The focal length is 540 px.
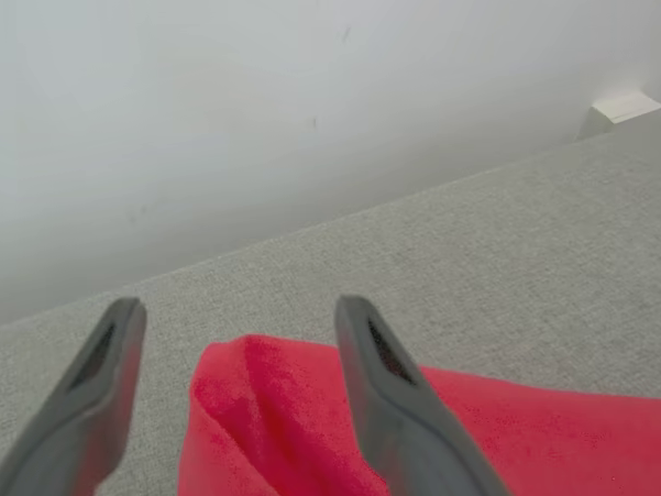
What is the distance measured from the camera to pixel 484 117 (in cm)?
62.4

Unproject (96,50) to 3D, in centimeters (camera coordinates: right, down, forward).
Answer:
(-17.8, -15.2, 38.8)

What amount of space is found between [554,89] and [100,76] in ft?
1.591

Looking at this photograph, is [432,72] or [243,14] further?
[432,72]

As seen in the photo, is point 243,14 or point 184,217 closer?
point 243,14

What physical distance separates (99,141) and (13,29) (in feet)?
0.379

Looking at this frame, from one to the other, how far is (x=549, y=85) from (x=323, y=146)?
10.37 inches

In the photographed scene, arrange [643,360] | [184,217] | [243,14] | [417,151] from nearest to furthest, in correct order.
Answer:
[643,360], [243,14], [184,217], [417,151]

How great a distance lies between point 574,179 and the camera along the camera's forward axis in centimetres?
37.0

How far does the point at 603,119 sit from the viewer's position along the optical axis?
2.270ft

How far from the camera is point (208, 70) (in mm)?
440

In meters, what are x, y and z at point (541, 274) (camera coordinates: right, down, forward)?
(0.114, 0.014, 0.330)

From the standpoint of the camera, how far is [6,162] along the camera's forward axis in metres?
0.417

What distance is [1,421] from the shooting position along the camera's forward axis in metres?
0.242

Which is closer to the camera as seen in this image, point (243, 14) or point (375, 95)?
point (243, 14)

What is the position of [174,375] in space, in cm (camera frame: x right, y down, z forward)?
(-7.8, 6.4, 26.4)

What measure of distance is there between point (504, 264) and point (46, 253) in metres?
0.381

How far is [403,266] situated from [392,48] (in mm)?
262

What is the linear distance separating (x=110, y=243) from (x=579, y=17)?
509 mm

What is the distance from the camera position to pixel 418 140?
1.987 feet

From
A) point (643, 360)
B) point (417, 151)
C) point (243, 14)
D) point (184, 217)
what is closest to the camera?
point (643, 360)

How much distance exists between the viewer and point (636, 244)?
1.143ft

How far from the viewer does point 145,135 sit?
455mm
